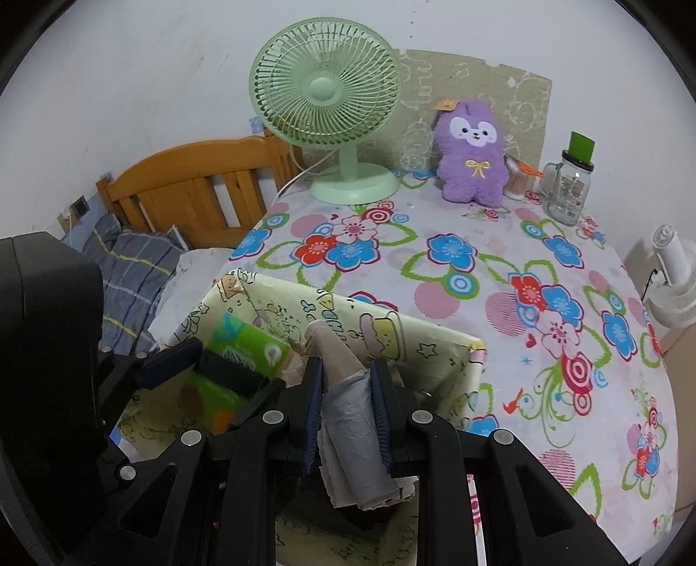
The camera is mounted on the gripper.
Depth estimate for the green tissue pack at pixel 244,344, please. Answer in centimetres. It's 15.6 cm away.
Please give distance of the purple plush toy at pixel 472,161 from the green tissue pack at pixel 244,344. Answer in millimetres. Looks like 460 mm.
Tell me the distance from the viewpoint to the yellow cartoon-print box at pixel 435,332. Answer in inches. 6.2 in, roughly.
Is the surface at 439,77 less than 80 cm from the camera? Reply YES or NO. YES
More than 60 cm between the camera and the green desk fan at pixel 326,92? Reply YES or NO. NO
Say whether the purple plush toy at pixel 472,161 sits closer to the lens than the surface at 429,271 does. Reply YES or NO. NO
